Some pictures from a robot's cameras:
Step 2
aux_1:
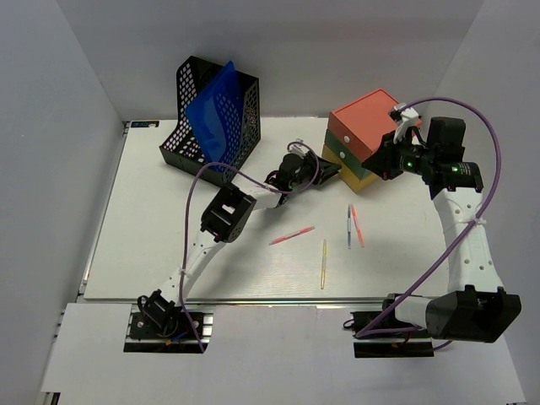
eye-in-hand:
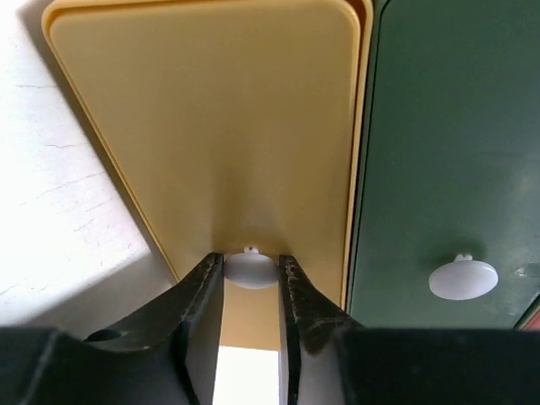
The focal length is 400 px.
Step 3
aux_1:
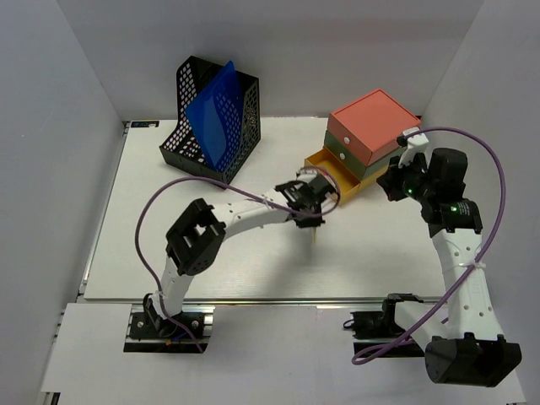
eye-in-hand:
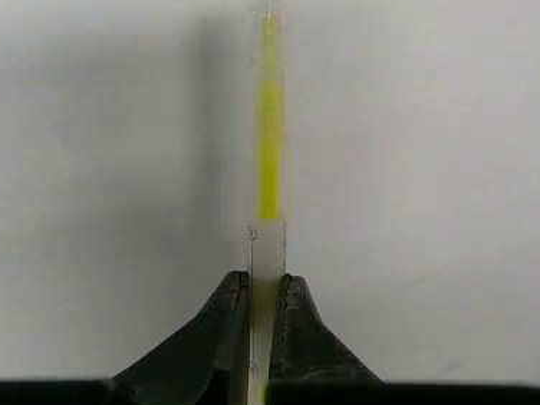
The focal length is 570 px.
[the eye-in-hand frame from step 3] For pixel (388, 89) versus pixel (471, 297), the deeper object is pixel (471, 297).
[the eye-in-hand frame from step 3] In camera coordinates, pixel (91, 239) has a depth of 18.1 centimeters.
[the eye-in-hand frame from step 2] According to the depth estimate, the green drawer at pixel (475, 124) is 9.5 centimeters from the camera.
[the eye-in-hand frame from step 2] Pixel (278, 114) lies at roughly 9.8 centimeters from the camera.
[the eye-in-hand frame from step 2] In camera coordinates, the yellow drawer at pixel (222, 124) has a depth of 10.2 centimeters.
